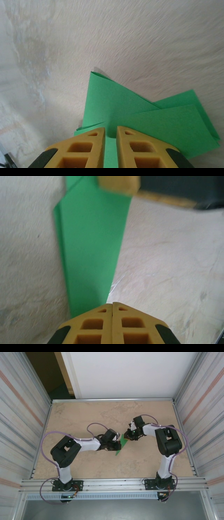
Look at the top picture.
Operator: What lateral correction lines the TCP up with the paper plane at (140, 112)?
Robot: right 0.6in
